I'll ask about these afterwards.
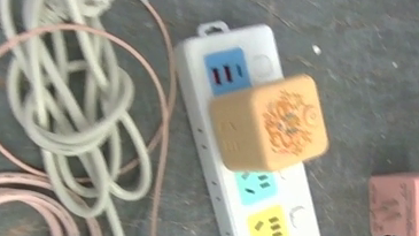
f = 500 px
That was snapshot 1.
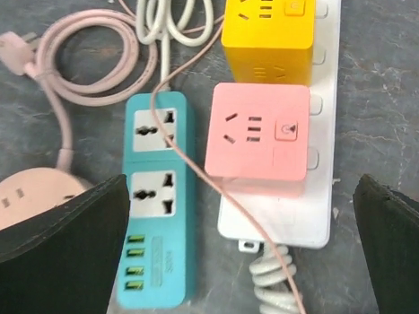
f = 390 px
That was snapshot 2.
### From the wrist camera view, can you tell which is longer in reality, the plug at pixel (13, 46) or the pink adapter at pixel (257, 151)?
The pink adapter.

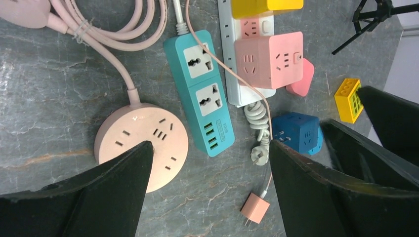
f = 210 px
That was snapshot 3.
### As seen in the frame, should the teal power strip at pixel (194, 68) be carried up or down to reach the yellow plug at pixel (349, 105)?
Down.

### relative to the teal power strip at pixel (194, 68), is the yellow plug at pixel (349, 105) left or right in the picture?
Right.

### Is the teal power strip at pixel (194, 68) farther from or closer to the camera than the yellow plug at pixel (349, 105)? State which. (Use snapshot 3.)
Closer.

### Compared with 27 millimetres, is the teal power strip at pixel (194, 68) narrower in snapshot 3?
No.

